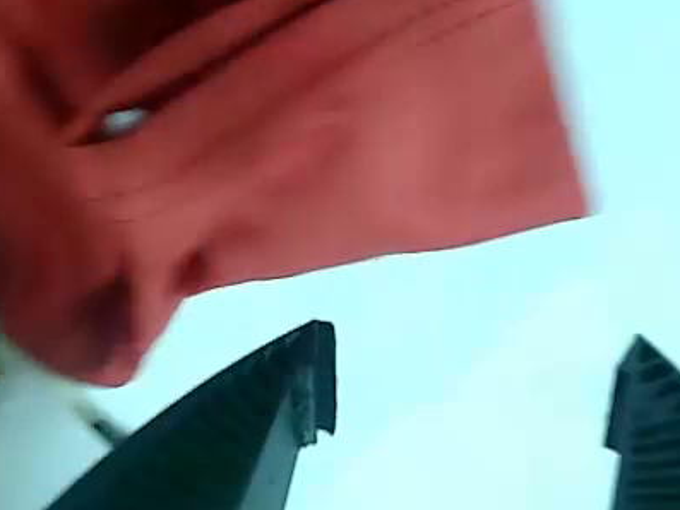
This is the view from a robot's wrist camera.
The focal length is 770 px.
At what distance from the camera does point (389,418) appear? 22.2 centimetres
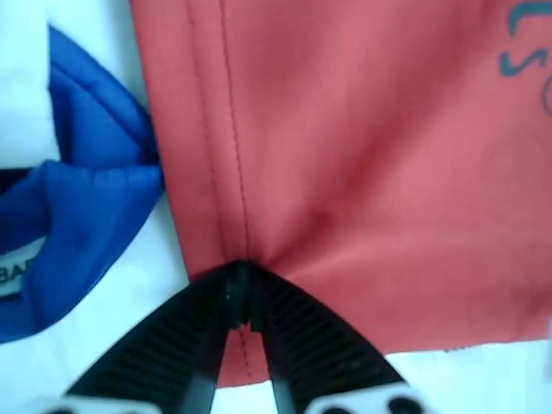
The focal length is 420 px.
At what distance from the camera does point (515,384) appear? 14.8 centimetres
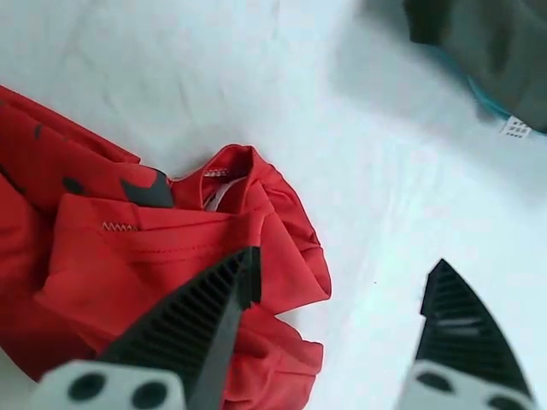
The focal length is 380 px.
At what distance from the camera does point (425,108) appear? 20.7 centimetres
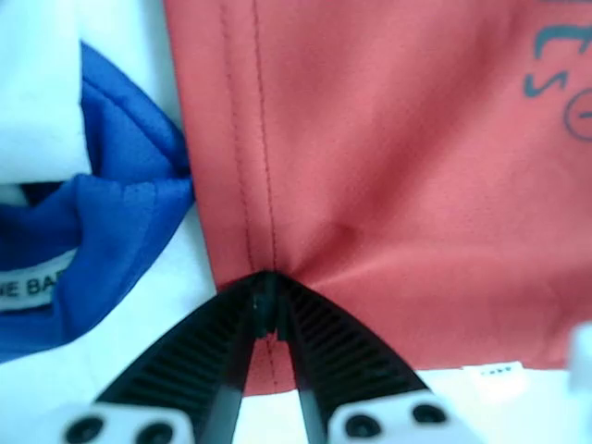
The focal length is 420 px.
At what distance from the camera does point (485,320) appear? 13.4 centimetres
